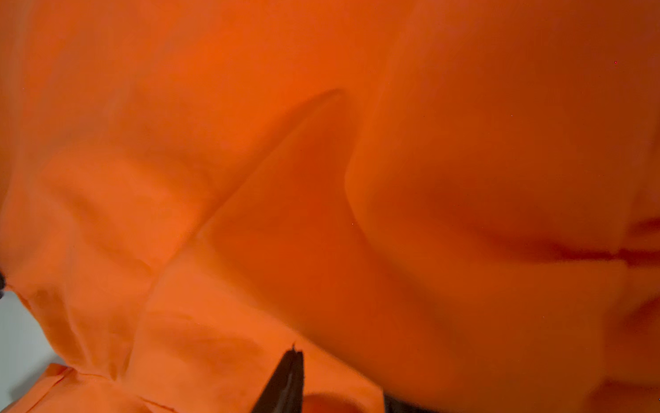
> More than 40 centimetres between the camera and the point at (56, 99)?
no
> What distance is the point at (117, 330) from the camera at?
roughly 17.9 centimetres
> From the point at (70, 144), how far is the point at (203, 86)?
roughly 9.2 centimetres
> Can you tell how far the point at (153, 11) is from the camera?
roughly 13.0 centimetres
